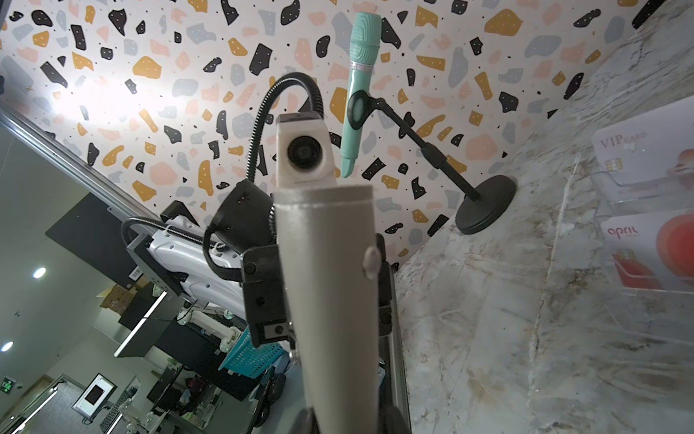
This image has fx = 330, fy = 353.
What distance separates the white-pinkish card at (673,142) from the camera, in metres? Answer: 0.228
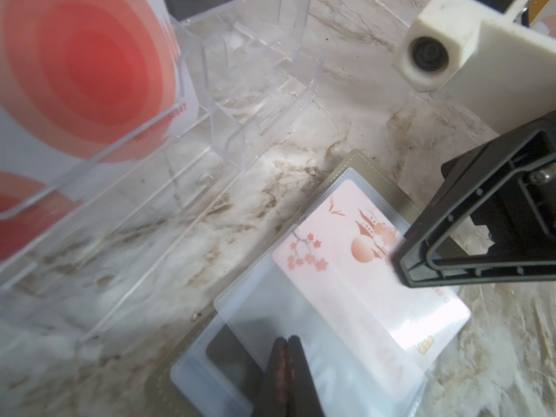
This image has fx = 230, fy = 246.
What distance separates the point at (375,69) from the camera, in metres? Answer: 0.232
